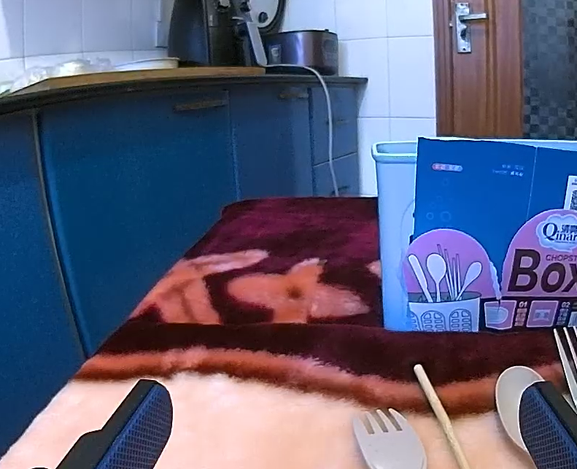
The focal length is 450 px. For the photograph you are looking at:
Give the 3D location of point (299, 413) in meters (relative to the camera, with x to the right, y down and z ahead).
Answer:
(0.004, 0.084, 0.200)

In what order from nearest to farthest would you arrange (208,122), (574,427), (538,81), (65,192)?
(574,427)
(65,192)
(208,122)
(538,81)

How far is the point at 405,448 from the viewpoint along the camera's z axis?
0.164 meters

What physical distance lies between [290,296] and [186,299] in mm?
84

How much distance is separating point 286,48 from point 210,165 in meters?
0.695

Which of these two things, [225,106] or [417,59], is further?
[417,59]

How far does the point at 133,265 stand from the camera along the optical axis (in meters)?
0.753

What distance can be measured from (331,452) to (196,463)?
5.8 cm

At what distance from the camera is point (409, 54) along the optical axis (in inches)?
57.70

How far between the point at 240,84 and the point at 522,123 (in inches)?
37.62

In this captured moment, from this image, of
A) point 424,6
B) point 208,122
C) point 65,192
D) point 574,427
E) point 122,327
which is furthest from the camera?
point 424,6

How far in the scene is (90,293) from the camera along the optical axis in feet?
2.211

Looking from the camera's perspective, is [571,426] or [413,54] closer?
[571,426]

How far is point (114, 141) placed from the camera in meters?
0.691

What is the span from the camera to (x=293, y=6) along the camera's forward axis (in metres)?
1.603

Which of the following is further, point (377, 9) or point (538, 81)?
point (377, 9)

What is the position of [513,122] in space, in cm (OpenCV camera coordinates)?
(74.2, -38.8, 134.3)

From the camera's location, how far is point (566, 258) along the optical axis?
0.726 ft

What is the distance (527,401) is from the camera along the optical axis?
0.095 metres

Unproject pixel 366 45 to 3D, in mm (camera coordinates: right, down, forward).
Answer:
(267, -692, 1528)

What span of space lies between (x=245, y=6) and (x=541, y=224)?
4.043 feet

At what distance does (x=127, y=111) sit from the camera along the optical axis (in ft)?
2.303

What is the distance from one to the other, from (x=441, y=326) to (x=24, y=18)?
1.212m
